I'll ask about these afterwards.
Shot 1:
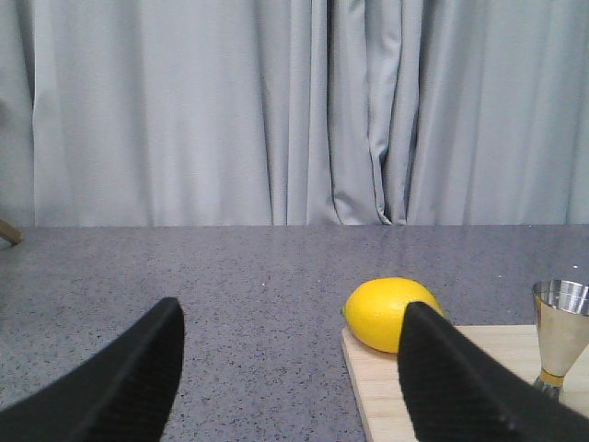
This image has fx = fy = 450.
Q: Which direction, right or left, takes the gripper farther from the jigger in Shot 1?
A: left
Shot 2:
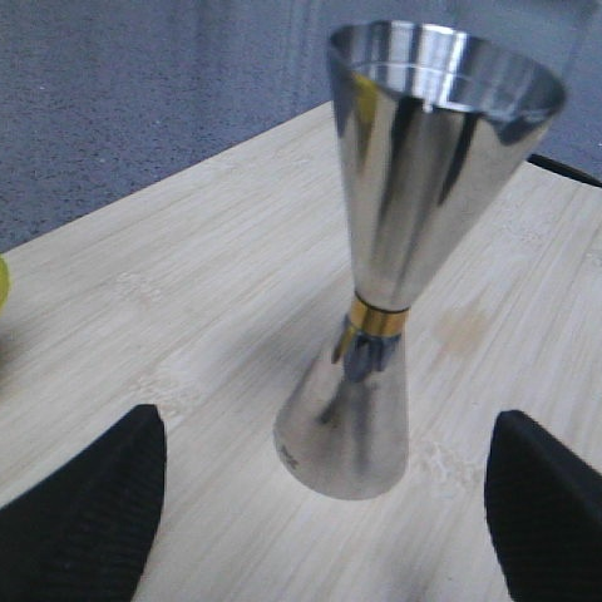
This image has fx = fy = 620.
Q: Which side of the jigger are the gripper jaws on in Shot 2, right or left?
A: left
